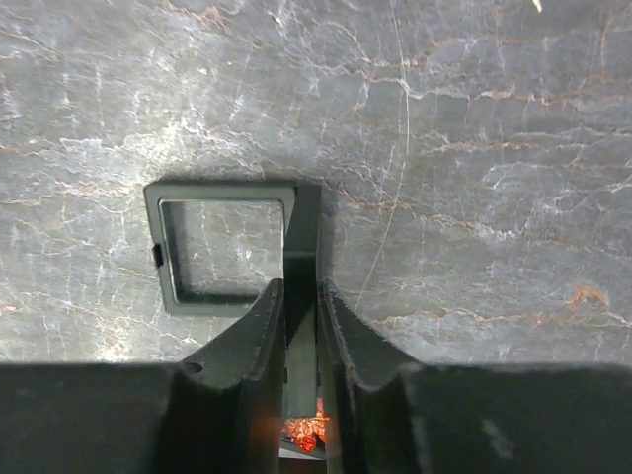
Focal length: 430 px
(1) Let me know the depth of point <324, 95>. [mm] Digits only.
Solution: 184
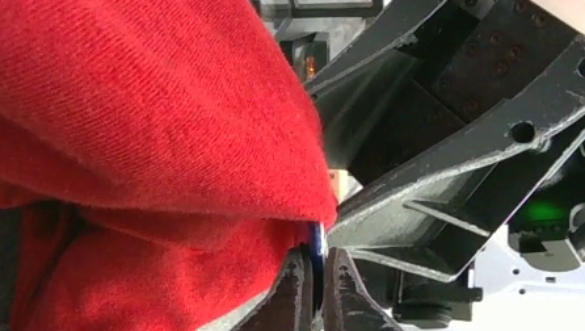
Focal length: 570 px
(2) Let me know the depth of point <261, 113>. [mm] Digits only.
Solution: 124
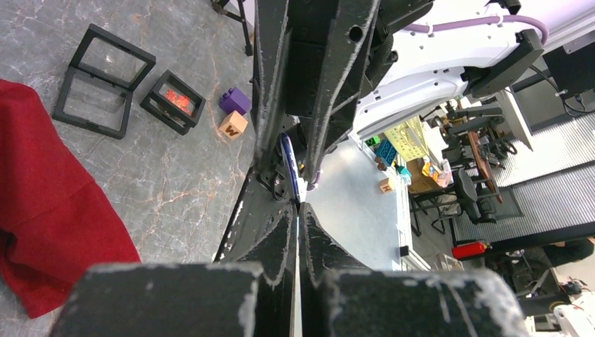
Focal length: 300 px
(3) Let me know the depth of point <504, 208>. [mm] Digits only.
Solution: 3746
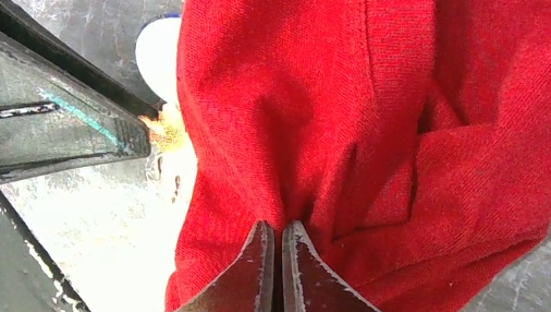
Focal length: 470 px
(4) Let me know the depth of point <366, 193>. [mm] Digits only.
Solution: 131
